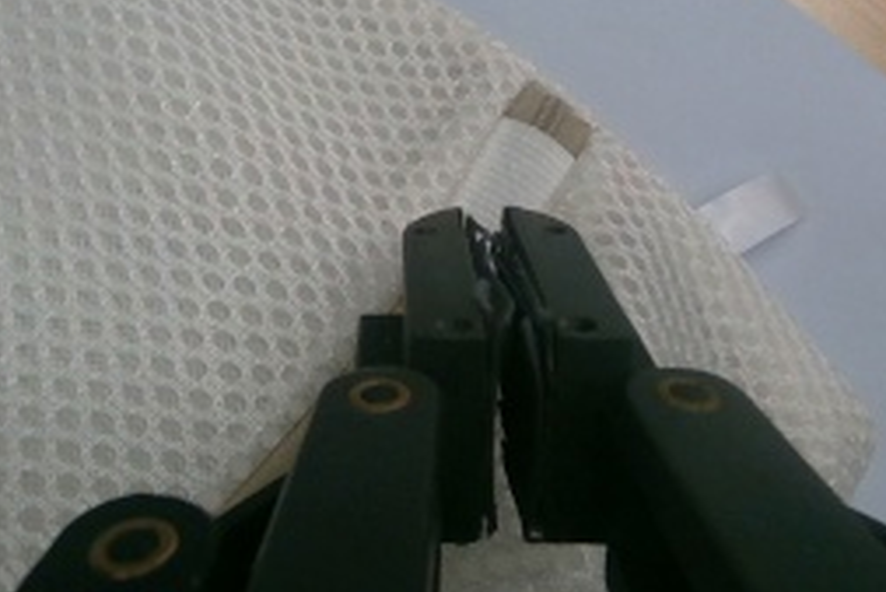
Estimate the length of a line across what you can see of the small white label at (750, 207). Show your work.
Real size ≈ 1.1 cm
Edge pixels: (737, 186), (770, 240)
Apparent size = √((770 − 737)² + (240 − 186)²) = 63 px
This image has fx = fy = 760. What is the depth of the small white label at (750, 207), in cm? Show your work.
Distance from the camera = focal length × real size / apparent size = 760 × 1.1 / 63 = 13.3 cm
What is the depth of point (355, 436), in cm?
6.3
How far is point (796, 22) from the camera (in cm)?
16.0
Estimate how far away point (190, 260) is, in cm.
8.6
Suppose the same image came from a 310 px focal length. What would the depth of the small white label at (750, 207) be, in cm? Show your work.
Distance from the camera = focal length × real size / apparent size = 310 × 1.1 / 63 = 5.4 cm
